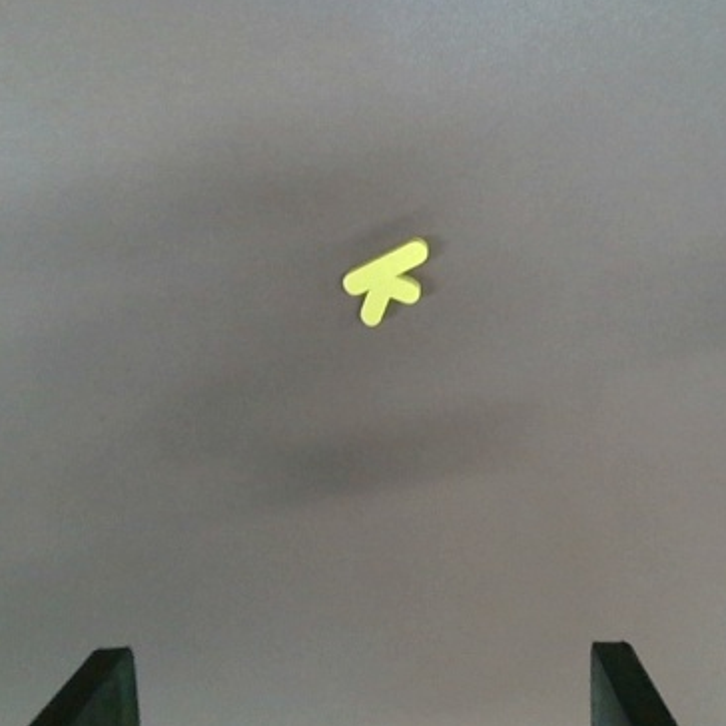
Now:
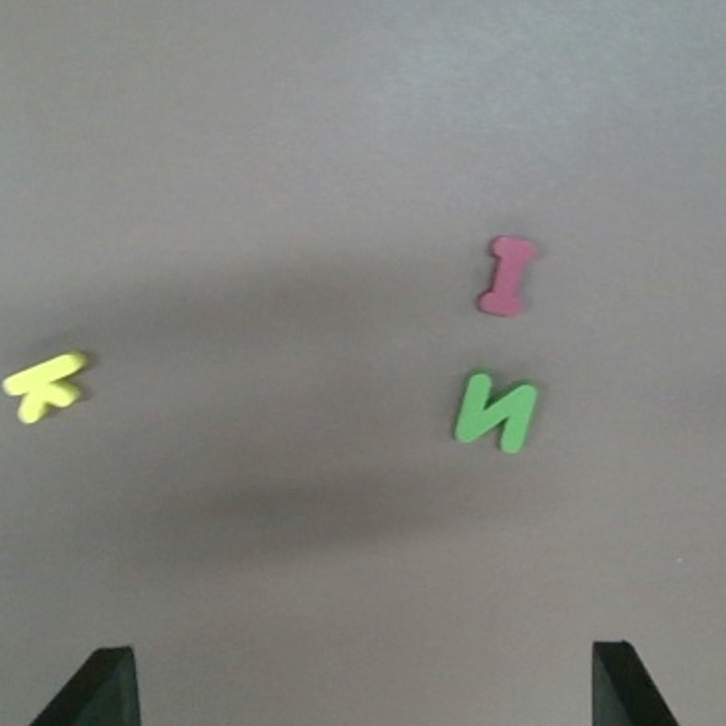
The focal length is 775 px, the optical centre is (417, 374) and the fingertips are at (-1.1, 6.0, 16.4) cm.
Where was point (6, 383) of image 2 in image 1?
[346, 281]
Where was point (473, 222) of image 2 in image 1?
out of view
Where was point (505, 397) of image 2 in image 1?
out of view
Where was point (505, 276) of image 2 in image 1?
out of view
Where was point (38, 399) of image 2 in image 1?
[382, 297]
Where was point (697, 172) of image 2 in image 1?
out of view
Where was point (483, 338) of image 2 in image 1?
out of view
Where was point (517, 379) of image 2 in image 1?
out of view
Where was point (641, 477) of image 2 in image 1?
out of view
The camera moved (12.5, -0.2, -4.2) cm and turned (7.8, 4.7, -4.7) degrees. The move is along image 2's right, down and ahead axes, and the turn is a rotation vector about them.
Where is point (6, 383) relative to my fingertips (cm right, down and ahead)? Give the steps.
Match in image 1: (346, 281)
Lens distortion: small
Without the rotation = (346, 281) rotated by (-7.8, -4.7, 4.7) degrees = (286, 378)
Shift in x = 286 - 6 = 280 px
Pixels from centre = 286 - 417 = -131 px
Depth = (focal length * move right - pixels from centre * move ahead) / shift = (775 * 12.5 - (-131) * (-4.2)) / 280 = (9687.5 - 550.2) / 280 = 9137.3 / 280 = 32.6 cm
Right of the camera = (x - centre x) * depth / focal length = (6 - 417) * 32.6 / 775 = -17.3 cm
Down from the camera = (y - centre y) * depth / focal length = (383 - 374) * 32.6 / 775 = 0.4 cm
Offset = (right, down, depth) - fingertips = (-17.3, 0.4, 32.6) - (-1.1, 6.0, 16.4) = (-16.2, -5.6, 16.2) cm
Between the fingers? no
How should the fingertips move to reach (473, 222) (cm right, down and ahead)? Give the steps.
Match in image 1: out of view, so can't triangulate
Estimated depth ≈ 31.9 cm
Right of the camera = (x - centre x) * depth / focal length = (473 - 417) * 31.9 / 775 = 2.3 cm
Down from the camera = (y - centre y) * depth / focal length = (222 - 374) * 31.9 / 775 = -6.3 cm
Offset = (right, down, depth) - fingertips = (2.3, -6.3, 31.9) - (-1.1, 6.0, 16.4) = (3.4, -12.3, 15.5) cm
Between the fingers? no
